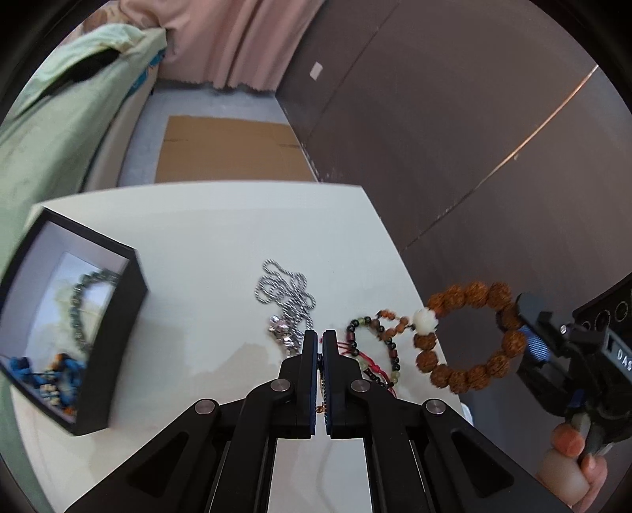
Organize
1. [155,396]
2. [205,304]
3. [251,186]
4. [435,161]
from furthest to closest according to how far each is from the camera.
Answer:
[435,161] > [251,186] > [205,304] > [155,396]

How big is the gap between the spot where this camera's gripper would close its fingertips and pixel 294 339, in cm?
5.9

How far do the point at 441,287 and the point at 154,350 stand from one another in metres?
0.621

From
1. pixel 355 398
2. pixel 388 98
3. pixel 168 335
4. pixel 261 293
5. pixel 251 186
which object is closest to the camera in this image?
pixel 355 398

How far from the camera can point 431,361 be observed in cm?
16.1

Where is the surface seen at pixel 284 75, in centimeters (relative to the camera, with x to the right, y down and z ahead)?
(-21.0, -125.2, 113.6)

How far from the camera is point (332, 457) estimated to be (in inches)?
5.79

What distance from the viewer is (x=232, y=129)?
938 millimetres

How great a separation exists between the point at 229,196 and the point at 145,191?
3.45 inches

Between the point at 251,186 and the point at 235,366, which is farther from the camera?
the point at 251,186

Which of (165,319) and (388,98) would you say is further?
(388,98)

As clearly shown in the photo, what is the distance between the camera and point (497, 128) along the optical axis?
367 mm

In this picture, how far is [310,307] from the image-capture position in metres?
0.204

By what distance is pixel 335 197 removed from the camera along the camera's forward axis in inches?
11.28

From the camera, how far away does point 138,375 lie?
0.394ft

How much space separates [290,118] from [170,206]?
1239mm

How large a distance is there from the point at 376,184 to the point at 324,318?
639 mm

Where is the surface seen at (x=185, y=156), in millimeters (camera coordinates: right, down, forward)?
(-510, -454, 754)

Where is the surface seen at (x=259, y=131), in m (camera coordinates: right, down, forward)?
(-0.284, -0.693, 1.008)

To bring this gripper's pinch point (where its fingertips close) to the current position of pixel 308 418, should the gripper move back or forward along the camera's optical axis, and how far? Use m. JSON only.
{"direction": "back", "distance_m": 0.063}

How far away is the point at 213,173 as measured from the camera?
77.1cm

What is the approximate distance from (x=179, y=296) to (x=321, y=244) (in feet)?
0.468

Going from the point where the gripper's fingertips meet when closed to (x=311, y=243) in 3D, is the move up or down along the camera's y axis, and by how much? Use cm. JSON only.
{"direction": "up", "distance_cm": 6.5}

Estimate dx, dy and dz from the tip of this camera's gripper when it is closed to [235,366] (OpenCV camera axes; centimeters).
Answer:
(-5.8, 3.0, 2.6)

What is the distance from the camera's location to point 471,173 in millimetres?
458

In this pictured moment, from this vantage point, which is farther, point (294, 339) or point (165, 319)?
point (294, 339)

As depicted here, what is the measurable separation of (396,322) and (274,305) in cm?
12.5
